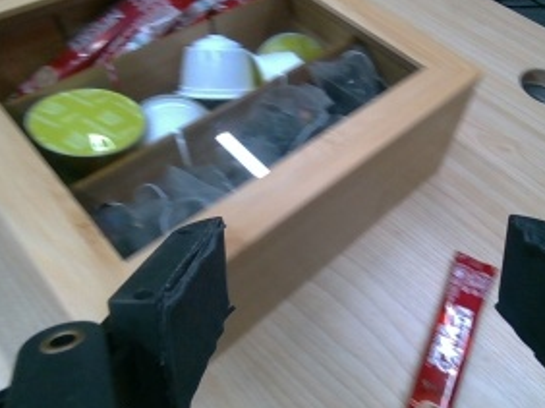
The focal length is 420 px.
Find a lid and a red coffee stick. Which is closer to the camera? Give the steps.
Lid: pixel (86, 120), depth ≈ 21.4 cm
Red coffee stick: pixel (472, 275), depth ≈ 24.9 cm
Depths: 21.4 < 24.9
Closer: lid
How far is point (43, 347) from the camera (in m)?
0.060
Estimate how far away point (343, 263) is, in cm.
25.8
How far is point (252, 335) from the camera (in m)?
0.230
